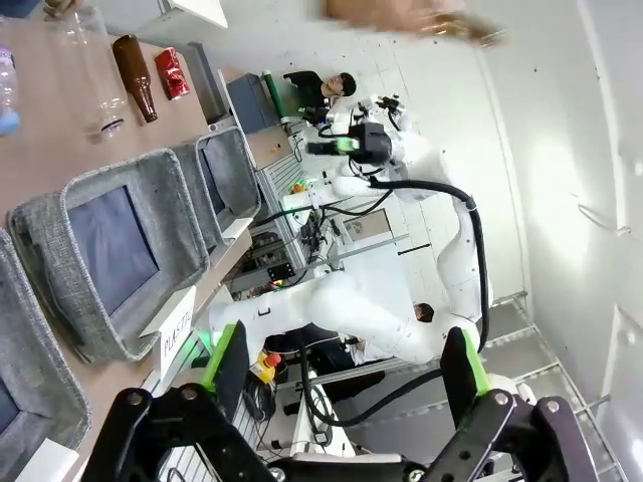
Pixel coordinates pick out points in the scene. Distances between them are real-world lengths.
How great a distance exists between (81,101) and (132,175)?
0.16 m

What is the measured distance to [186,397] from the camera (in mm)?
97

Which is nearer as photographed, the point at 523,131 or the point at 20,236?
the point at 20,236

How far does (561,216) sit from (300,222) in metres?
2.10

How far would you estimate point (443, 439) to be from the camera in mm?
2611

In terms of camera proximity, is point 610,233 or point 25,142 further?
point 610,233

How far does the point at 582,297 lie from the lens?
2389 mm

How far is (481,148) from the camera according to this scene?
3140 mm

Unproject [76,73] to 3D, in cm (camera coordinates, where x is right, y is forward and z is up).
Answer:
(-41.6, 47.1, 29.4)

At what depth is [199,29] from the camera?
2.63 meters

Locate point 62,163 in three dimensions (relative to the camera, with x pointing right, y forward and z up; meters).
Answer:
(-0.377, 0.427, 0.121)

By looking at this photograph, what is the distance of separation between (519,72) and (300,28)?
1.94 meters

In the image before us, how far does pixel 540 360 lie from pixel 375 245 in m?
2.23

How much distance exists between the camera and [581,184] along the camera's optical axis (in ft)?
6.96

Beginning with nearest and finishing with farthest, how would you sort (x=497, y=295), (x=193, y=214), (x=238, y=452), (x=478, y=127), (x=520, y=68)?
(x=238, y=452)
(x=193, y=214)
(x=520, y=68)
(x=478, y=127)
(x=497, y=295)

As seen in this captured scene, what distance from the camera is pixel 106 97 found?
1.799 ft

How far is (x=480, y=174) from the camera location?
10.578ft

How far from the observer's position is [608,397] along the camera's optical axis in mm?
2044

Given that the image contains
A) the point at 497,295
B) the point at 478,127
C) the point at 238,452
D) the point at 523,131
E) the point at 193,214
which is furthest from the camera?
the point at 497,295

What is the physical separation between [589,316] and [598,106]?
5.295 ft

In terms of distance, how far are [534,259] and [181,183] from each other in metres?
3.47

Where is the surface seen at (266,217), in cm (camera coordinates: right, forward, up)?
(-30.8, 203.6, 16.4)

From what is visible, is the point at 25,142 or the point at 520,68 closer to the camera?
the point at 25,142
